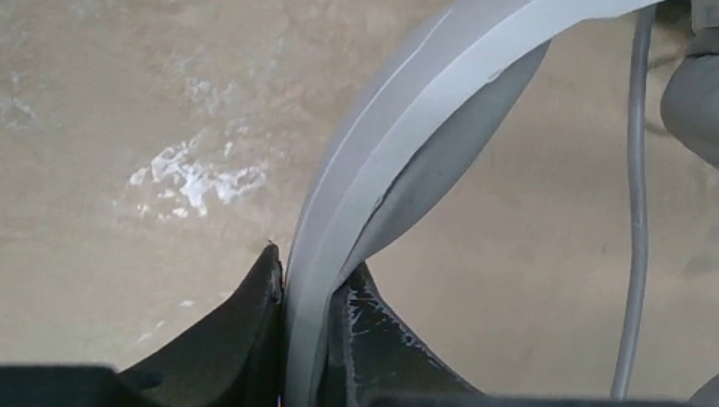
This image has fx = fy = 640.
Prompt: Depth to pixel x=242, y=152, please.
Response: approx. 382 mm

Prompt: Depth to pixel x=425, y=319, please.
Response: approx. 387 mm

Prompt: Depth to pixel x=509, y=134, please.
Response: approx. 396 mm

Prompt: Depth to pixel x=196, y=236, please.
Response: approx. 378 mm

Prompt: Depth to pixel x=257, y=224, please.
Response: approx. 381 mm

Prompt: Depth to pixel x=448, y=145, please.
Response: approx. 116 mm

